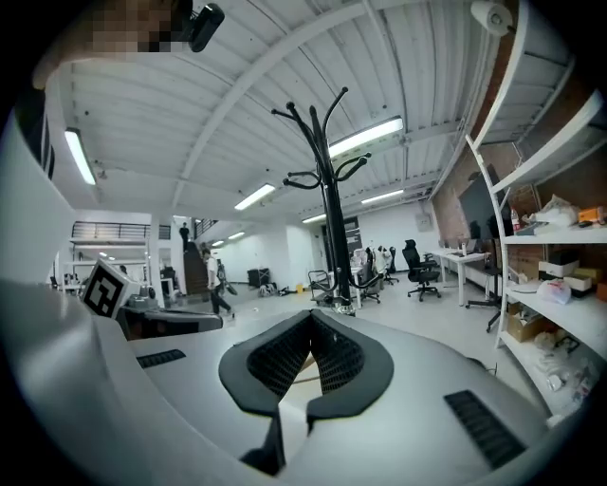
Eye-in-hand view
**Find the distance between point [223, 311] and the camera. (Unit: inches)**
124.4

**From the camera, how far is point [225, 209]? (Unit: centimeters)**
380.8

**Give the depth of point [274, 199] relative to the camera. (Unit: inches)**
132.4

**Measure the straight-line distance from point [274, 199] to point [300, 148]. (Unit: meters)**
1.541

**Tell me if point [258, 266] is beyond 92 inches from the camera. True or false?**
true

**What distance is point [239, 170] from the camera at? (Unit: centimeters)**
233.4

